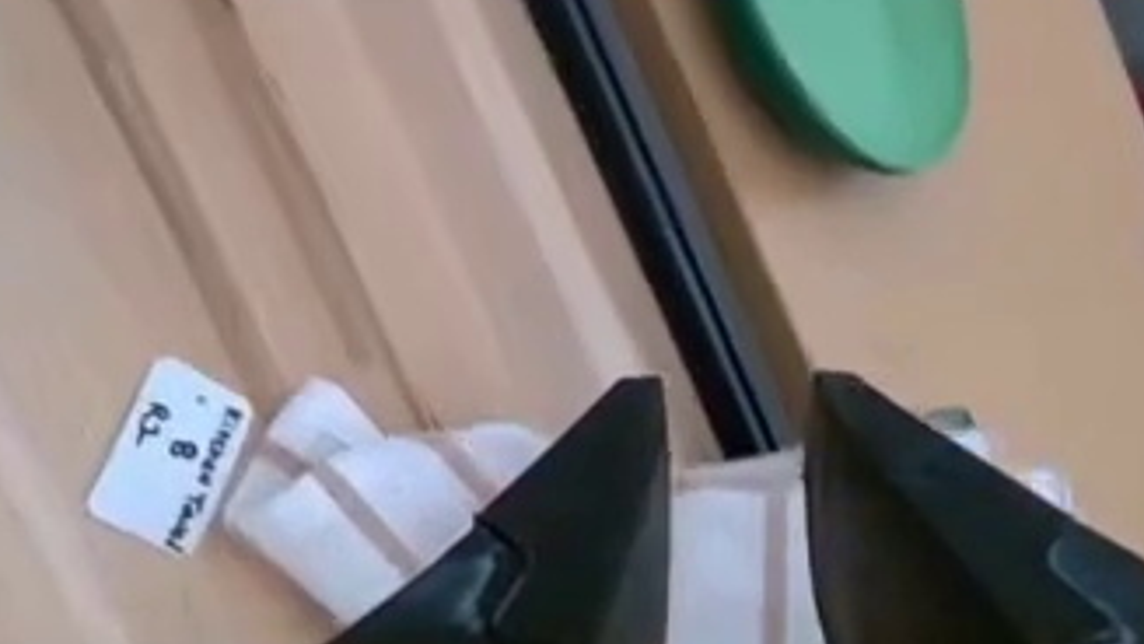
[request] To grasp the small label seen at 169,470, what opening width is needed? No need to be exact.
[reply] roughly 3 centimetres
